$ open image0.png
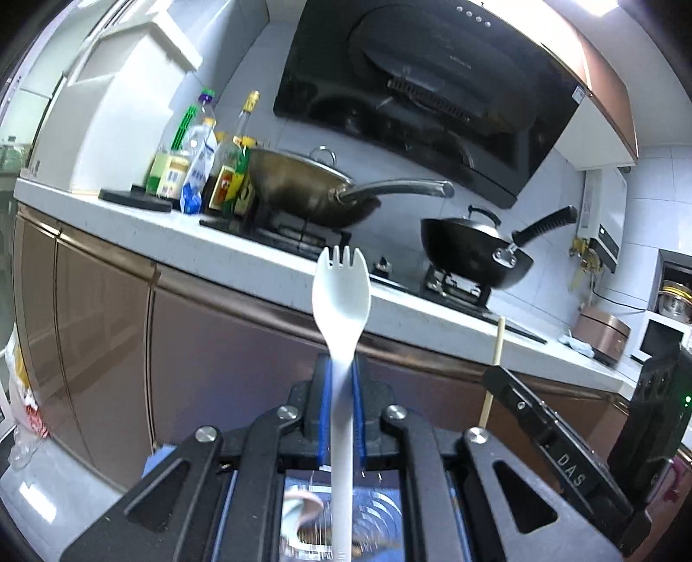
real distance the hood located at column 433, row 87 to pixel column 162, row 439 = 92.9 cm.
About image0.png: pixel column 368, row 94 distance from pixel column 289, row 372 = 75.1 cm.
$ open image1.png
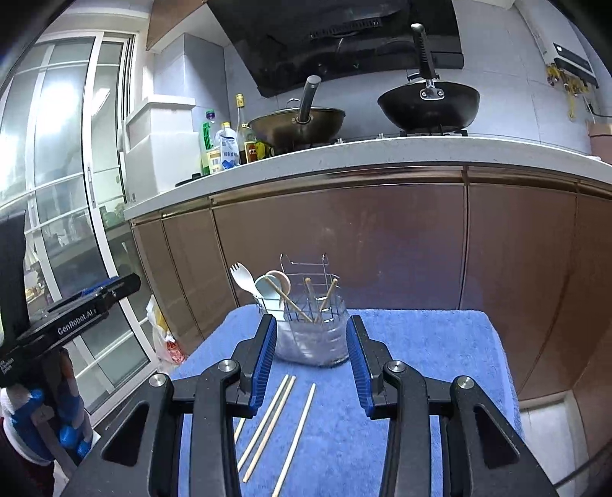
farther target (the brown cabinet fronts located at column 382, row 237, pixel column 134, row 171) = Pixel column 134, row 171.
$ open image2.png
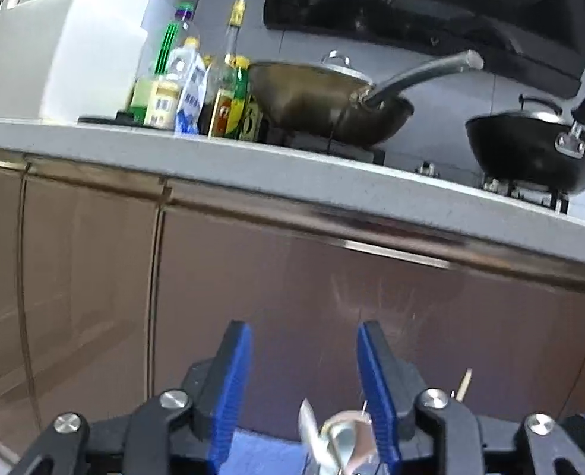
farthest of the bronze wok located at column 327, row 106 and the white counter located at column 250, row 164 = The bronze wok.
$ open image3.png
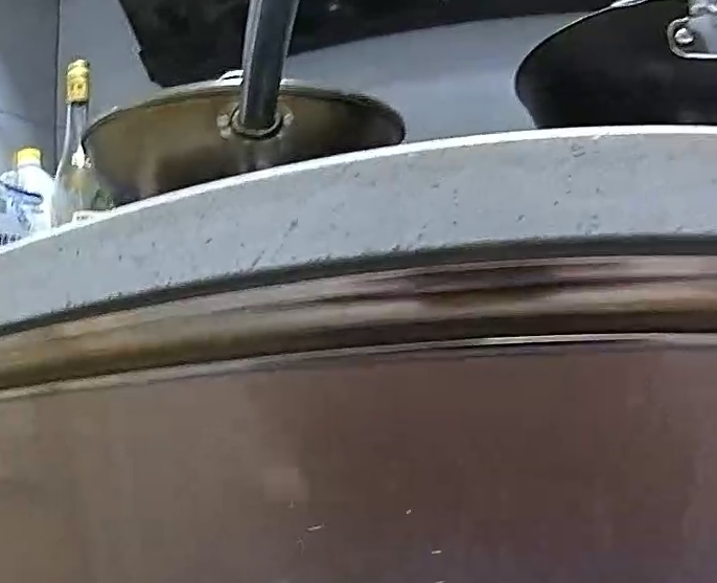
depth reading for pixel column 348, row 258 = 26.3 cm.
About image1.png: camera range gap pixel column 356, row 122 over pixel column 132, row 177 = 19.2 cm.
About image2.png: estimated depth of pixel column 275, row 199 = 37.3 cm.
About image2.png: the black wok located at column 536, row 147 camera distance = 50.6 cm.
